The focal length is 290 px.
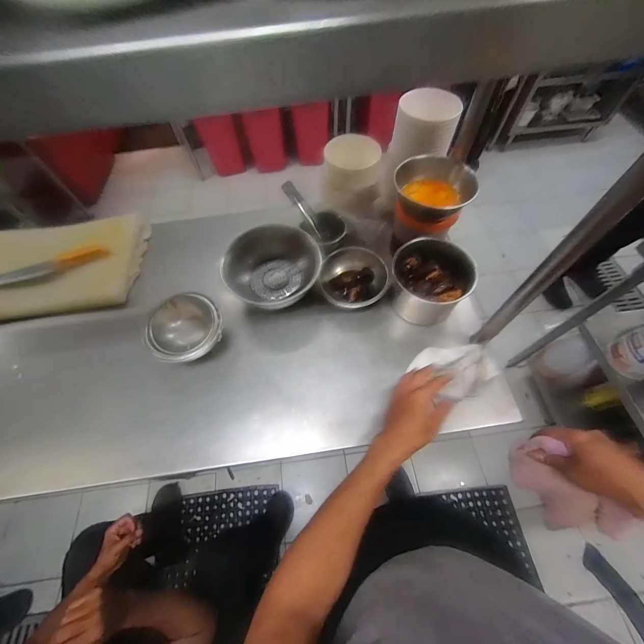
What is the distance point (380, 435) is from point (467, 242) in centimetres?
184.8

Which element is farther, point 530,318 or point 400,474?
point 530,318

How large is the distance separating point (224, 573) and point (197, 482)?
0.36 meters

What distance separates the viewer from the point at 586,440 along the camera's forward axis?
39.8 centimetres

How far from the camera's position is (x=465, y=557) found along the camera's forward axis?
33.6 centimetres

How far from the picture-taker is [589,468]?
0.38 meters

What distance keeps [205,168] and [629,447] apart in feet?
9.50

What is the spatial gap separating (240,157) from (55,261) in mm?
1834

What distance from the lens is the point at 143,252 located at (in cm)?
82.3

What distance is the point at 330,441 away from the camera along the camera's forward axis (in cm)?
56.8

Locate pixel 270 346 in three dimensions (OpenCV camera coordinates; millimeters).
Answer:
(-120, 58, 671)

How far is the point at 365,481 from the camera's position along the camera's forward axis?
402 mm

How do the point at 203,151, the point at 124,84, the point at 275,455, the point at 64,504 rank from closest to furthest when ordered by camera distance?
1. the point at 275,455
2. the point at 124,84
3. the point at 64,504
4. the point at 203,151

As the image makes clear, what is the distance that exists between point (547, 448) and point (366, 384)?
309mm

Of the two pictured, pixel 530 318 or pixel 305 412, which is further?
pixel 530 318

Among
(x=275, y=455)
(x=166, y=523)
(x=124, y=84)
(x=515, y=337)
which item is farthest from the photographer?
(x=515, y=337)

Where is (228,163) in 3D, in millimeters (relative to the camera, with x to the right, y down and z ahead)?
(-722, -1225, 2218)

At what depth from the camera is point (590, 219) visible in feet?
1.18

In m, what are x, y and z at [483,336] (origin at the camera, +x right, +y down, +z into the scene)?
(0.336, 0.029, 0.599)

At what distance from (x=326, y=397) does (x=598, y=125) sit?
8.883 ft

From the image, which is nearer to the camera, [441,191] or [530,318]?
[441,191]

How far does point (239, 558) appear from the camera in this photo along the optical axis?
1.14 metres

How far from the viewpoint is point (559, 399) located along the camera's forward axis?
50.52 inches
